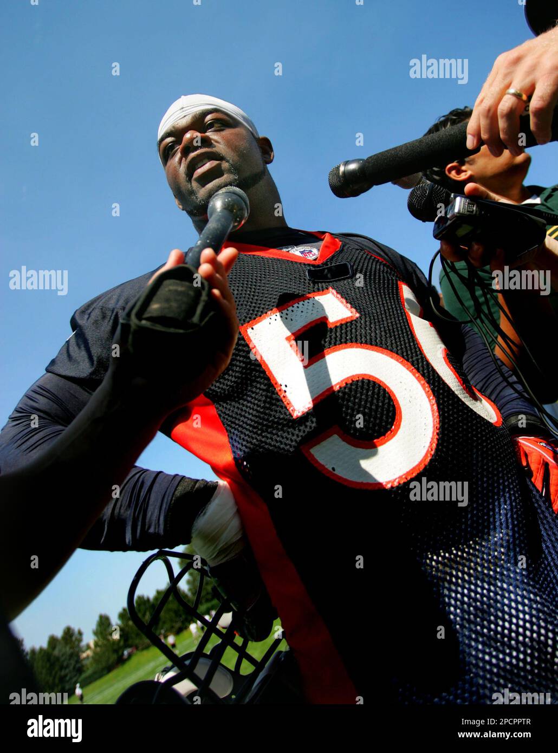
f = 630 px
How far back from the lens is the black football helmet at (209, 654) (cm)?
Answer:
It's 86.4 cm away.
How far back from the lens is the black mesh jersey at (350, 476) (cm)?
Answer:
It's 74.0 cm away.
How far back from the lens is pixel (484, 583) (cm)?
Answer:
It's 70.1 cm away.
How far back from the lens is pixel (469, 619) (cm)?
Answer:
It's 68.7 cm away.
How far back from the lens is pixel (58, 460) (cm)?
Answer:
It's 53.1 cm away.
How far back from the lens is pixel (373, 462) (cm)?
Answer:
It's 74.8 cm away.
